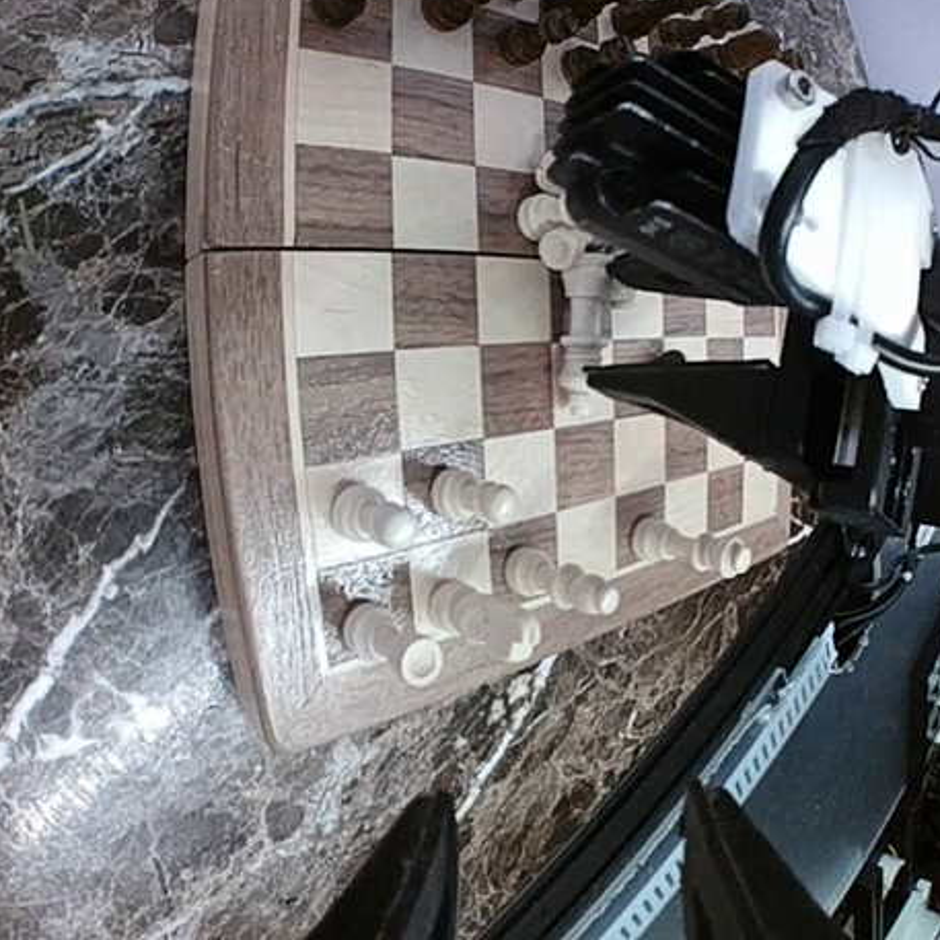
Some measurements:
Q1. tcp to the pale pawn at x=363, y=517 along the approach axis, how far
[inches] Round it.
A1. 4 inches

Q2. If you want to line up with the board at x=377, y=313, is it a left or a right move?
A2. Left

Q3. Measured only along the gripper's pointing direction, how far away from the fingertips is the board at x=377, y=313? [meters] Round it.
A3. 0.13 meters

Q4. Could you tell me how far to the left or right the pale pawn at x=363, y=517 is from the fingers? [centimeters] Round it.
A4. Left by 5 centimeters

